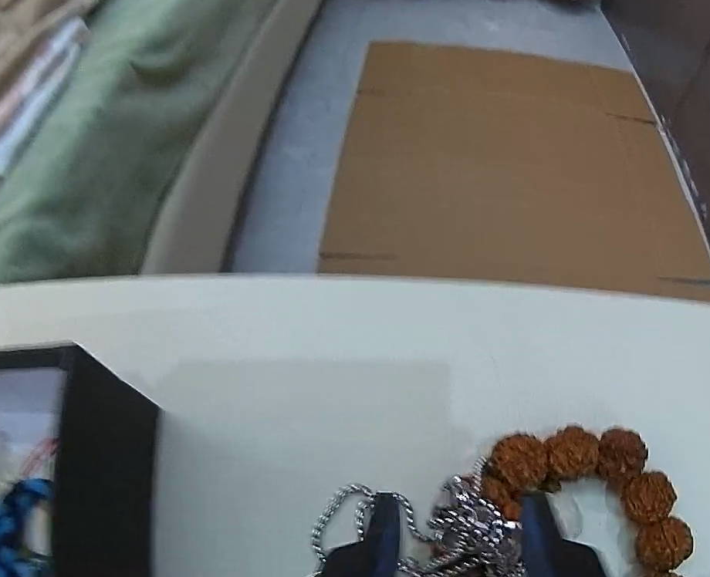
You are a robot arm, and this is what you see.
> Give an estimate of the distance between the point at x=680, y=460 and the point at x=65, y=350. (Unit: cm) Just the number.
20.5
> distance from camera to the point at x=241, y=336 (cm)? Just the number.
17.9
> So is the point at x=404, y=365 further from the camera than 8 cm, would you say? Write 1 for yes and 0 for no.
1
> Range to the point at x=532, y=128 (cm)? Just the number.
88.0
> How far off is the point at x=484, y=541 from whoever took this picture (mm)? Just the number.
117
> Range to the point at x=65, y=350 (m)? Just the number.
0.117
